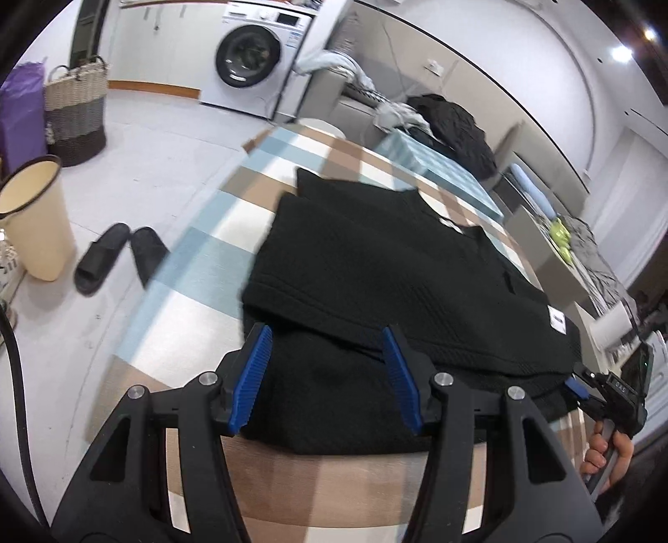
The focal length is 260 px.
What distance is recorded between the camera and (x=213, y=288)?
0.195 meters

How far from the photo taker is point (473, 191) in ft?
3.924

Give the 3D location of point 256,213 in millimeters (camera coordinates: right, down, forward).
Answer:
(-75, -53, 272)

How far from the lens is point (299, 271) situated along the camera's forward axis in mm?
196

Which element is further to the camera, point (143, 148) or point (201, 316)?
point (143, 148)

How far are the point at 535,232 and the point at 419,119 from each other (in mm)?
1062

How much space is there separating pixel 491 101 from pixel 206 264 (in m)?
3.264

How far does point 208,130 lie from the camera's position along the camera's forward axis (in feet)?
4.781

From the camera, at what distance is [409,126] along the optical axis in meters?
1.444

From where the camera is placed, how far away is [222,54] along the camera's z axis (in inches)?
54.68

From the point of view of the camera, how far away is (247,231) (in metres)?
0.251

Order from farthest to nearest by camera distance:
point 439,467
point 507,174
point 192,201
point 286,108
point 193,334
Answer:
point 507,174, point 286,108, point 192,201, point 193,334, point 439,467

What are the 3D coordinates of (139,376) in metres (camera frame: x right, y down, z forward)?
(-0.122, 0.076, 0.123)

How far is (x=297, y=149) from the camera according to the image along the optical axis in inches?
15.90

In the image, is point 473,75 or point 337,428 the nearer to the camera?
point 337,428

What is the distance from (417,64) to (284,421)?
2872 millimetres

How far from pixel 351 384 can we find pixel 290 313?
0.216 ft
